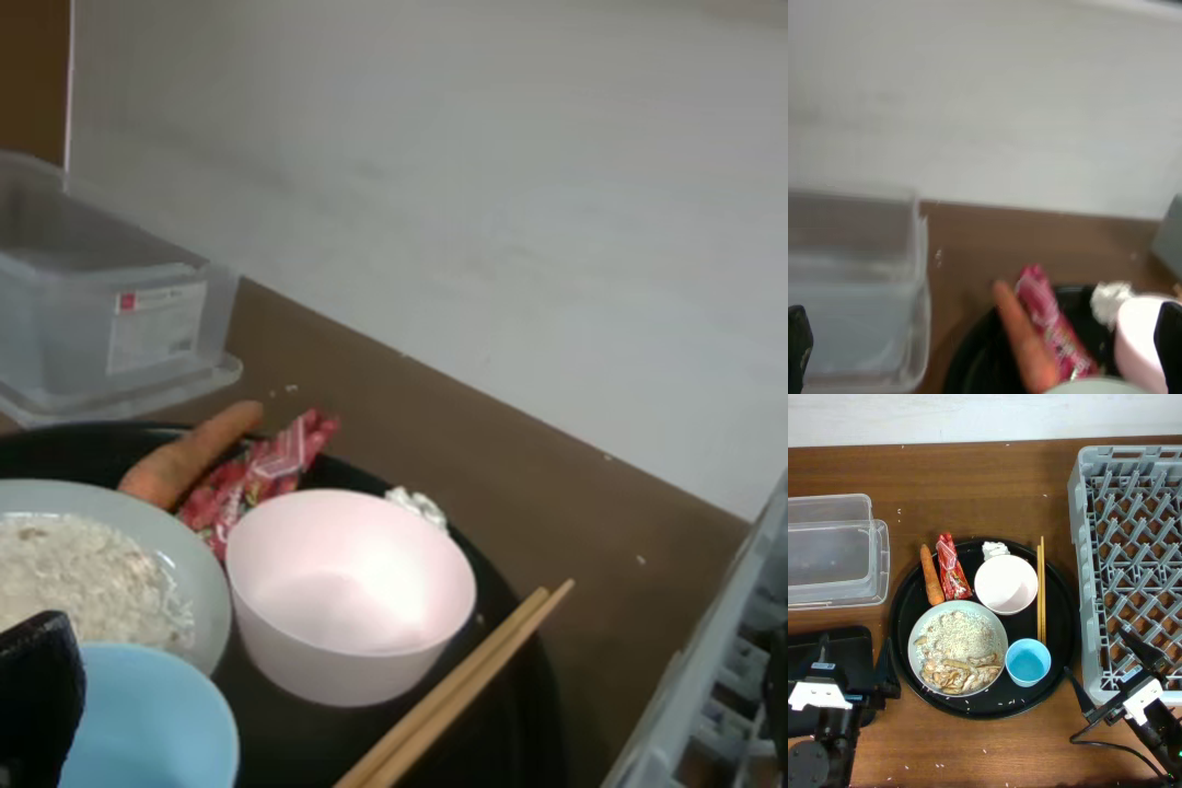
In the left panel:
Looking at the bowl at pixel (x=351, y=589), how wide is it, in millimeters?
117 mm.
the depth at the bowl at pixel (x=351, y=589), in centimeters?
39.0 cm.
